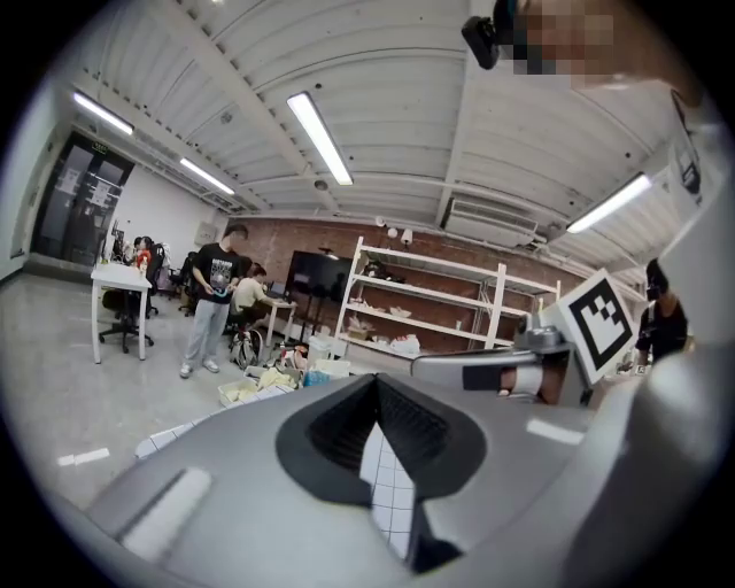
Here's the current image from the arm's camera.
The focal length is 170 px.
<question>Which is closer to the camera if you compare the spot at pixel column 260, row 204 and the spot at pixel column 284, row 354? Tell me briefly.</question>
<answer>The spot at pixel column 284, row 354 is in front.</answer>
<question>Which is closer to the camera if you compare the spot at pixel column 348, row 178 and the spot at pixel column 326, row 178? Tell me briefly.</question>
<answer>The spot at pixel column 348, row 178 is in front.</answer>
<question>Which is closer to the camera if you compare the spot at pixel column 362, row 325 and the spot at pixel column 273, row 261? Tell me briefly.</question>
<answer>The spot at pixel column 362, row 325 is in front.</answer>
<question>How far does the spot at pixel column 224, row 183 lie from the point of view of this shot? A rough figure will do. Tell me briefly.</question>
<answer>Maybe 2.5 m.</answer>
